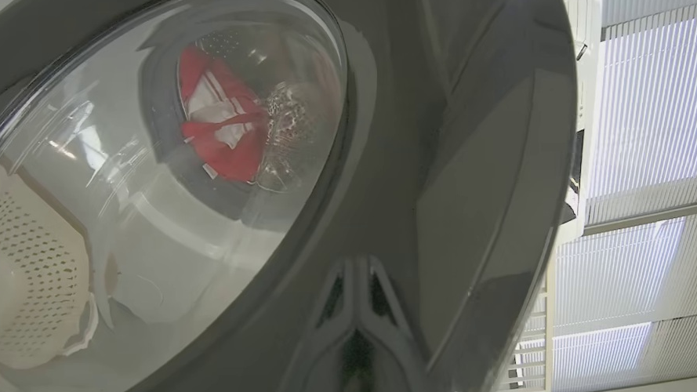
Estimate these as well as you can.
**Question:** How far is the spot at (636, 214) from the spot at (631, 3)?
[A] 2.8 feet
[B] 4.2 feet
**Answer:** A

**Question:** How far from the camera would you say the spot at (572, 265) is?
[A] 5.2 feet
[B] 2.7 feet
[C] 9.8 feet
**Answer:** A

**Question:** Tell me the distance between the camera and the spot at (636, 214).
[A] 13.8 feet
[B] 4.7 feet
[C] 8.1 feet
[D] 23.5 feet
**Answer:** B

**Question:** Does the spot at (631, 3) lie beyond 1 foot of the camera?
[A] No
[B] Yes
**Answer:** B

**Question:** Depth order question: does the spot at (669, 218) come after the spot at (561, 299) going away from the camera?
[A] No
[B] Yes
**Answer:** A

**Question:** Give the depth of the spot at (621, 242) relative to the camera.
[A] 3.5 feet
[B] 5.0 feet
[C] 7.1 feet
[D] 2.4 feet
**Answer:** B

